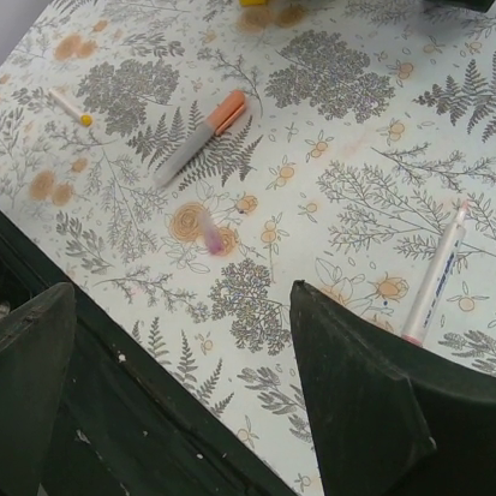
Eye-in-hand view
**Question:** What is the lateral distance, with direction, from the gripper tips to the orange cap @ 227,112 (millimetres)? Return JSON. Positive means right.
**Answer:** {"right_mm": 39}

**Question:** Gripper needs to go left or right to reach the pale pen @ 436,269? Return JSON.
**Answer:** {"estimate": "right"}

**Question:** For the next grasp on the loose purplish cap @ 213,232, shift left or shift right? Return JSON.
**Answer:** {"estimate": "right"}

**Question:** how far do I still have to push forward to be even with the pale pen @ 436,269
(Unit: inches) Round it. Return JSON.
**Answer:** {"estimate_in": 4}

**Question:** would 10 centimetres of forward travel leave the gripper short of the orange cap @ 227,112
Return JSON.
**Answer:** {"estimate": true}

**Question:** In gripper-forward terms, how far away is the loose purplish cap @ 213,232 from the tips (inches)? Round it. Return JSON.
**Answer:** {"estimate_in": 7}

